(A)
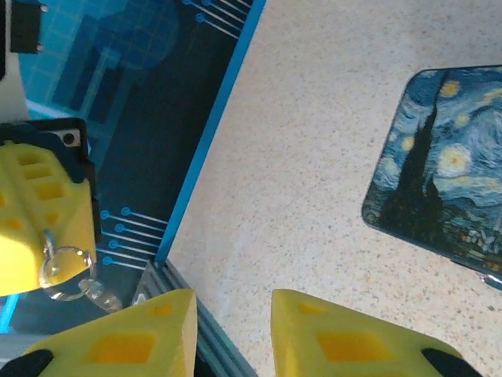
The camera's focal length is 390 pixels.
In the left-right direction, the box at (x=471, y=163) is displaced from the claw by 152 mm to the right.
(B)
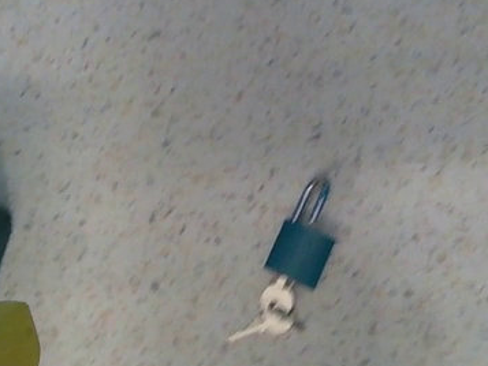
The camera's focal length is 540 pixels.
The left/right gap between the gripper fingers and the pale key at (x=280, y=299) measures 7 mm to the left.
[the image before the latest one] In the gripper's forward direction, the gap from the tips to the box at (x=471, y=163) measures 153 mm.
